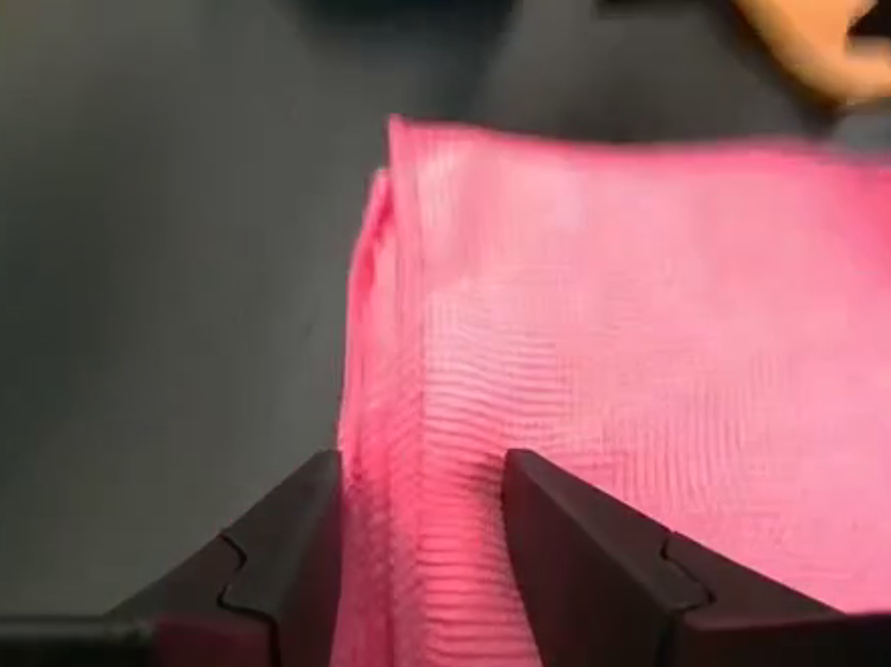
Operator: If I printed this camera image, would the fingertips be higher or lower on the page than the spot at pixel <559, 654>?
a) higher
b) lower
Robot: a) higher
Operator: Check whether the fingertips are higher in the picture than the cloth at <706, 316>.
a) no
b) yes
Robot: a) no
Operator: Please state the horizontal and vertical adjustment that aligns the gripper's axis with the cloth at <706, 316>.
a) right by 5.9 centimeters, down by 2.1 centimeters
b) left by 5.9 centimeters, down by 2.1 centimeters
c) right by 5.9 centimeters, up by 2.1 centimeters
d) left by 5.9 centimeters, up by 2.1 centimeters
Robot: c) right by 5.9 centimeters, up by 2.1 centimeters
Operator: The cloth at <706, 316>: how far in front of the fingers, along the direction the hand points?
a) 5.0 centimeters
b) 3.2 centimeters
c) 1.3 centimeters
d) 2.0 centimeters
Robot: b) 3.2 centimeters
